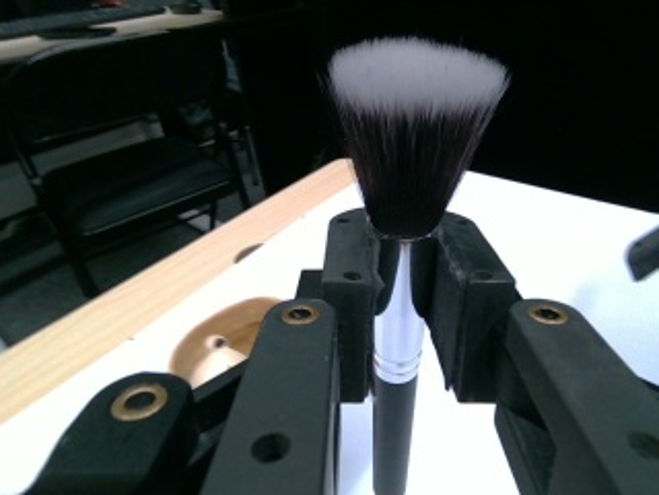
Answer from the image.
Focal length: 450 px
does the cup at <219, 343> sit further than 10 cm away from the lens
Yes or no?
yes

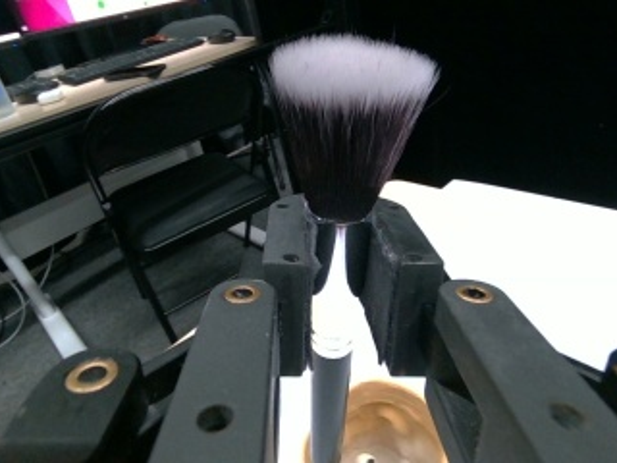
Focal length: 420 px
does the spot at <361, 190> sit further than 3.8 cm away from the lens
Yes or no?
yes

